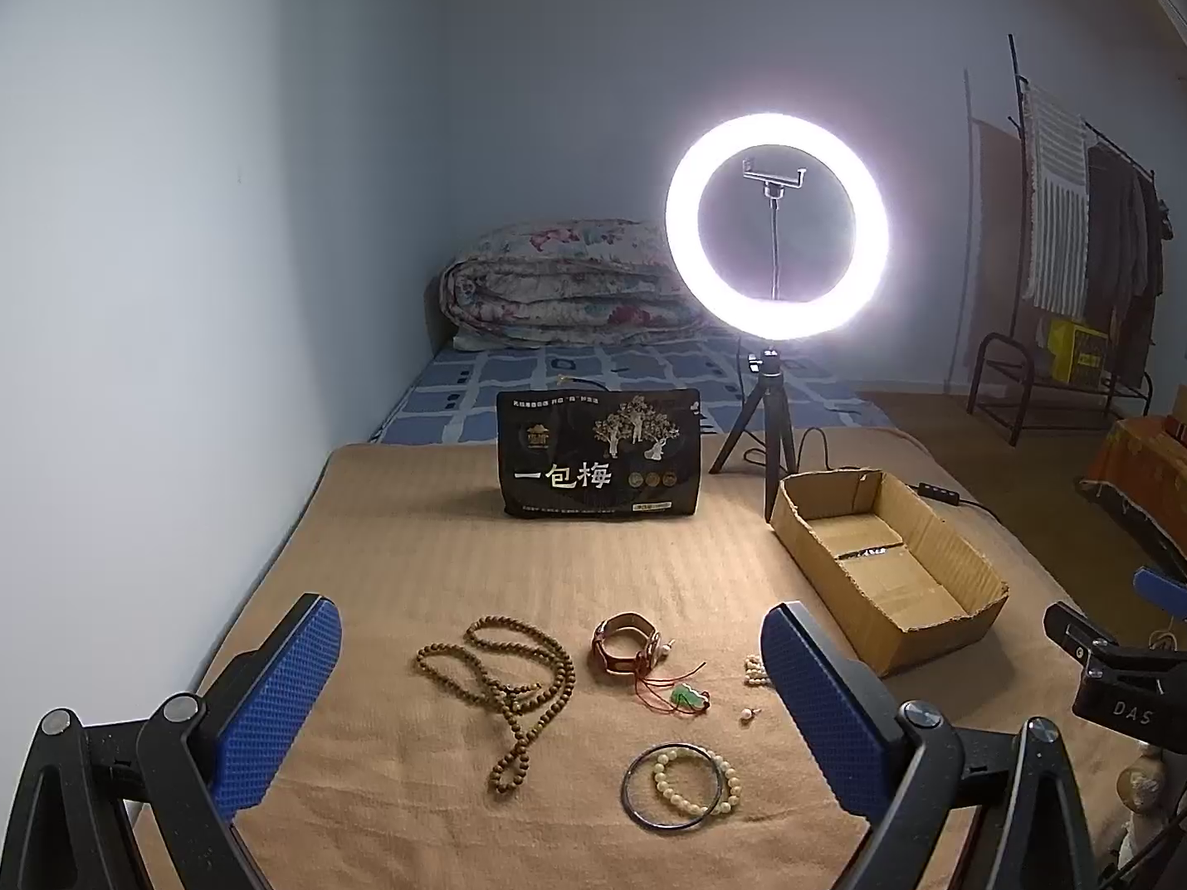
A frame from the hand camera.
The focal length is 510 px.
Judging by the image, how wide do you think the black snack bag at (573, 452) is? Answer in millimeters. 146 millimeters.
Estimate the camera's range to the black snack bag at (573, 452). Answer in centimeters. 59.1 centimeters.
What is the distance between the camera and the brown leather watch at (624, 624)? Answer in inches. 17.4 inches.
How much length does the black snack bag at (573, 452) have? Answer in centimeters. 23.5 centimeters.
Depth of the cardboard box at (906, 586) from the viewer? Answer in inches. 17.1 inches.
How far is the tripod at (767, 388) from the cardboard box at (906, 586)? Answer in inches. 11.3 inches.
